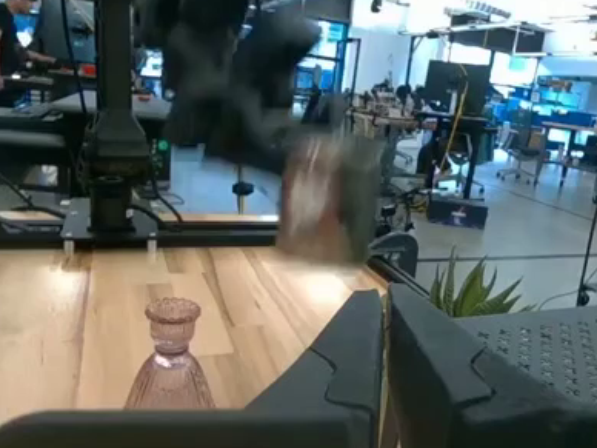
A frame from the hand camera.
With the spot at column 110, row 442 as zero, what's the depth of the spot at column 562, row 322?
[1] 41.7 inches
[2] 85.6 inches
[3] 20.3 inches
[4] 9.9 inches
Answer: 4
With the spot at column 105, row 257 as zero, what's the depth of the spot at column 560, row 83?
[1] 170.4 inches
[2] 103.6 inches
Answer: 1
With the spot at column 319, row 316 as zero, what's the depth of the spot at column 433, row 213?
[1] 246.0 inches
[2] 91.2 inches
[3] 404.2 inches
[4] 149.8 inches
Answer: 4
